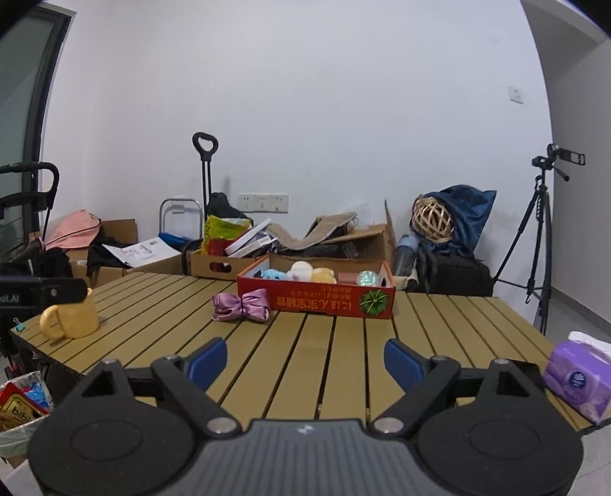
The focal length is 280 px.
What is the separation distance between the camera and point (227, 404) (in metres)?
0.31

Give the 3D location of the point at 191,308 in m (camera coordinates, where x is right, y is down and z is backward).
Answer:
(-0.257, 0.072, -0.595)

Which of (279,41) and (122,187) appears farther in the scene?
(122,187)

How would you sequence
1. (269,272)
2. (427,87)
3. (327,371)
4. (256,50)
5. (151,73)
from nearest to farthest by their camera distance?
(327,371), (269,272), (427,87), (256,50), (151,73)

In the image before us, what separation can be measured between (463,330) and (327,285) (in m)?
0.29

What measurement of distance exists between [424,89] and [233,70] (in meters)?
0.98

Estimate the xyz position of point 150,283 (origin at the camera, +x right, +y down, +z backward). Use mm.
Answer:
(-467, 22, -759)

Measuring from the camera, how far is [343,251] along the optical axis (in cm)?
93.8

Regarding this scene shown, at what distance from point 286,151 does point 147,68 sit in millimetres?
1164

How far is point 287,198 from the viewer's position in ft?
4.33

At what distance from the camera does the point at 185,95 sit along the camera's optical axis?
125.3cm

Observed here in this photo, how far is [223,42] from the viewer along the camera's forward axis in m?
1.13

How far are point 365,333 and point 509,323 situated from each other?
0.35 meters

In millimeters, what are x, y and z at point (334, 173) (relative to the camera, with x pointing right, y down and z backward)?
(129, -475, -1243)

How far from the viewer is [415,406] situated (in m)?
0.06

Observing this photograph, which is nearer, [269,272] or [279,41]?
[269,272]

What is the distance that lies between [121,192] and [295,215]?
1167 mm

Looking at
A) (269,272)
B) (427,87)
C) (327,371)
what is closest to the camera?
(327,371)

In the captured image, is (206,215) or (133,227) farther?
(133,227)

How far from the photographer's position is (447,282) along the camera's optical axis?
2.875 ft

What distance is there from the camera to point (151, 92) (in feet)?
4.16

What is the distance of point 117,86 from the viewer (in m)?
1.27

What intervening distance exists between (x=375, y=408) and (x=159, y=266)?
3.139 ft
